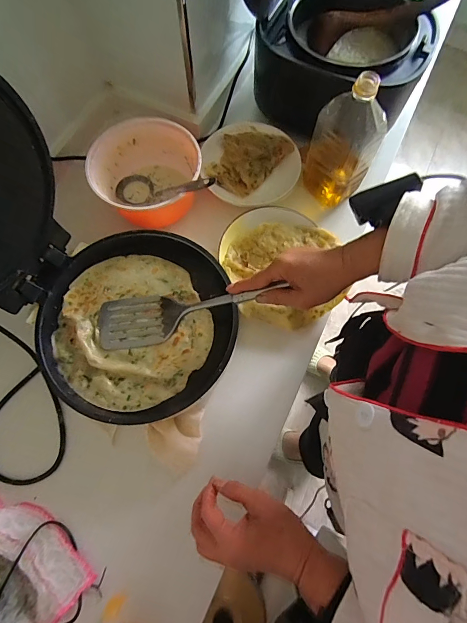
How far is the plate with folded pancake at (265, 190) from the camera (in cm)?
62.5
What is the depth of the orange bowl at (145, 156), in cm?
57.8
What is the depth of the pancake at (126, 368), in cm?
49.8
